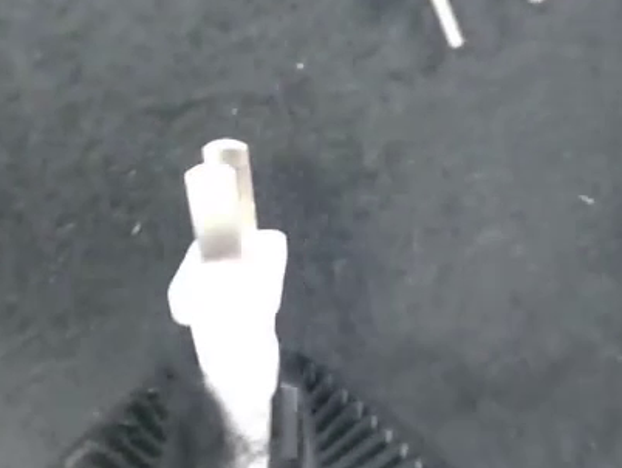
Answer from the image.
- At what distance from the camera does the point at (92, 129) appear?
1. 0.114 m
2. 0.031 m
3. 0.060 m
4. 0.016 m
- 1
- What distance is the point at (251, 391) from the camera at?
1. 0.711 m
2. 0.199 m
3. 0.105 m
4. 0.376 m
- 3
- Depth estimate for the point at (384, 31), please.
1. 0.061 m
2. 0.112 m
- 2
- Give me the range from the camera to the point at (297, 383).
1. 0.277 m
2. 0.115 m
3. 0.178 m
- 2
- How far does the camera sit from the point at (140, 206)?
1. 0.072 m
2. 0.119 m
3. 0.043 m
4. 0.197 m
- 2
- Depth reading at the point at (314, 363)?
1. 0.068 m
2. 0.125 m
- 2
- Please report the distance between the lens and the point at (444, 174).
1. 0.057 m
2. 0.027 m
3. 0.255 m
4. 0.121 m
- 4
